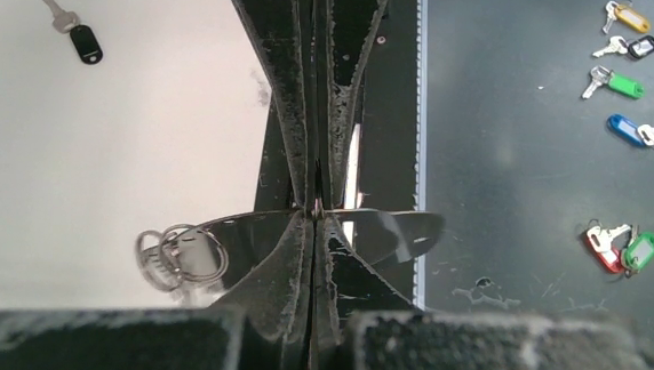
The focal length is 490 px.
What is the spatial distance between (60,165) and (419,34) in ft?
1.29

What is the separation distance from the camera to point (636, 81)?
572mm

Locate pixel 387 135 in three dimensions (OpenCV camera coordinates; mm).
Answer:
(60, -51, 500)

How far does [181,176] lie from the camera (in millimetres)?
459

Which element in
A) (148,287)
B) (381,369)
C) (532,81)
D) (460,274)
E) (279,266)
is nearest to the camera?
(381,369)

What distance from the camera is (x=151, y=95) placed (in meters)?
0.48

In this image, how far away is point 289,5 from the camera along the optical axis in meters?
0.10

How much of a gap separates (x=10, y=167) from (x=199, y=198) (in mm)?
171

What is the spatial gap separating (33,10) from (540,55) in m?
0.56

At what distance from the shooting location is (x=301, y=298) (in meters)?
0.09

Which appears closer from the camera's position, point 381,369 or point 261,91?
point 381,369

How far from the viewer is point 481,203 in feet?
1.61

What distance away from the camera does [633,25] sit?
598 millimetres

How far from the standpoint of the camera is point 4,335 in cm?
3.3

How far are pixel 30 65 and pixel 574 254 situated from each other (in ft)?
1.86

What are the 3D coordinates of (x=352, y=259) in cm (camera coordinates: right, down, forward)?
(0.5, 1.6, 10.4)

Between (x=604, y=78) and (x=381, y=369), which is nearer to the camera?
(x=381, y=369)

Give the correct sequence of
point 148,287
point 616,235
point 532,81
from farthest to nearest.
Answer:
point 532,81 > point 616,235 > point 148,287

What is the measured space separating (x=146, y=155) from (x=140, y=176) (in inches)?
0.83

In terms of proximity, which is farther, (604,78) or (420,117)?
(604,78)

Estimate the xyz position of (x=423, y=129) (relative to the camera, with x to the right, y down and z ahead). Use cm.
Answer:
(9.9, -5.8, 50.8)

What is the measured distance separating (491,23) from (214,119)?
340mm

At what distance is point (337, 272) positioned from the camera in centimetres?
9.7
